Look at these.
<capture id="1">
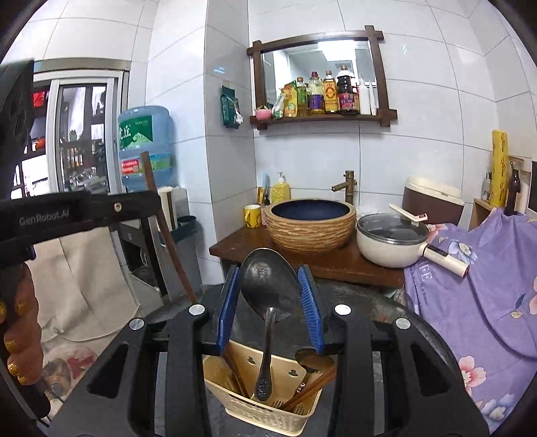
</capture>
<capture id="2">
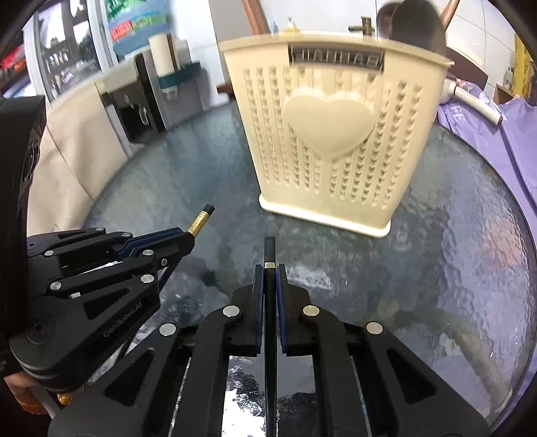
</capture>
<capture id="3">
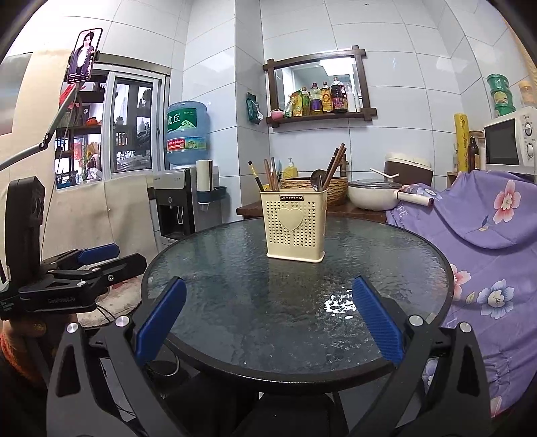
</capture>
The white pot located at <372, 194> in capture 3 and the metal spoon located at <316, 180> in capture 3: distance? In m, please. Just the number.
0.528
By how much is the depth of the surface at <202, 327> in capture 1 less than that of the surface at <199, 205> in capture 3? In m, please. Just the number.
1.038
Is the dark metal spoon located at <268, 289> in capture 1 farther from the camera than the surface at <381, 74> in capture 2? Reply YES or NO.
YES
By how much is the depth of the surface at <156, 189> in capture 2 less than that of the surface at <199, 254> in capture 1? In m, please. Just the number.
0.772
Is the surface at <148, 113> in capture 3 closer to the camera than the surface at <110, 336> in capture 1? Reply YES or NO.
NO
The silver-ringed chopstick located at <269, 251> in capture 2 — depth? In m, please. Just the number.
0.138
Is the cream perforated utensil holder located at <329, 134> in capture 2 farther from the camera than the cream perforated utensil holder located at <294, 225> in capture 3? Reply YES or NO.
NO
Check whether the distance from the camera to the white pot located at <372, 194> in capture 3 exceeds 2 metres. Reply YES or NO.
NO
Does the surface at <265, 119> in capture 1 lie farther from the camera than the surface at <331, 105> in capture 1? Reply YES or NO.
YES
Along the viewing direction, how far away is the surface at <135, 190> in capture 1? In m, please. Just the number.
0.810
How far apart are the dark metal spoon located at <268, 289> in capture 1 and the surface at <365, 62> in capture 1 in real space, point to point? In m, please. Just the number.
1.160
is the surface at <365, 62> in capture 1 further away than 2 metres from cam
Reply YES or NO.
NO
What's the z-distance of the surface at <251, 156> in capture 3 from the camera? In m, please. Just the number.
1.293
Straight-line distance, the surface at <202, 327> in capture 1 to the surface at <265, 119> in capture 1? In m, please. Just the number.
1.077
